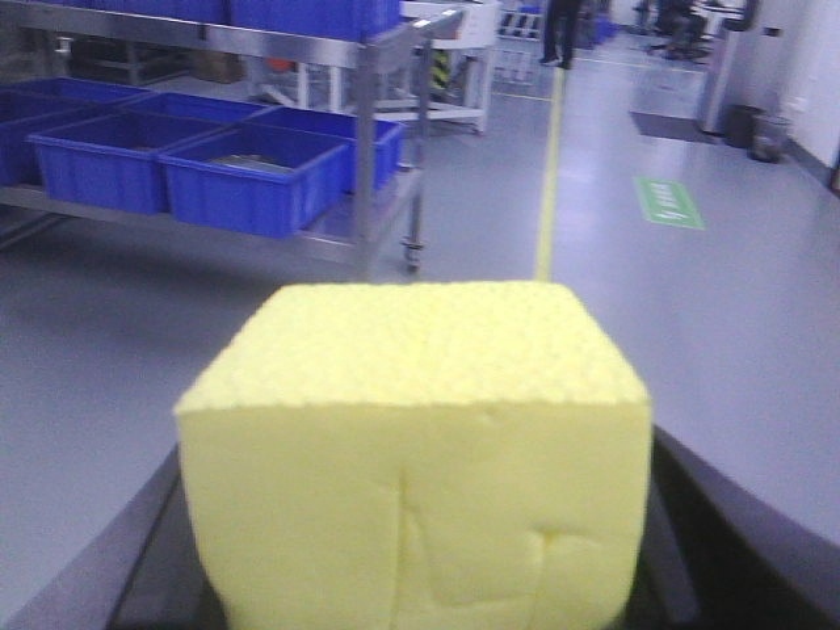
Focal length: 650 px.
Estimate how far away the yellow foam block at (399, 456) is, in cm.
7.7
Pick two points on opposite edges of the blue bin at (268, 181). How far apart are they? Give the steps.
True size ≈ 49.1 cm
Endpoints: (166, 169), (340, 191)
Size in the image = √((340 - 166)² + (191 - 169)²) = 175 px
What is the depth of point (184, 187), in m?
1.610
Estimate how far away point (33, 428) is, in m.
1.518
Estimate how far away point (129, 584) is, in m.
0.077
